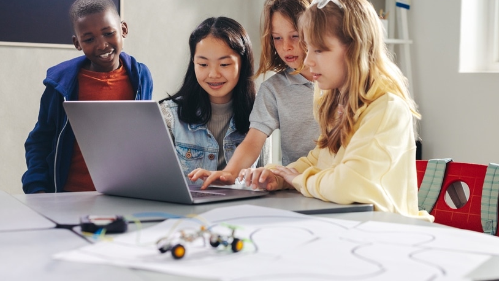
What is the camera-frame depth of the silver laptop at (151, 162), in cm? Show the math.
Edges: (63, 102), (265, 193)
Actual size across the view ~ 43.0 cm
Size in the image = sqrt((265 - 63)**2 + (193 - 102)**2) = 222 px
Focal length ~ 630 px
Distance = focal length * actual size / size in the image = 630 * 43.0 / 222 = 122.0 cm
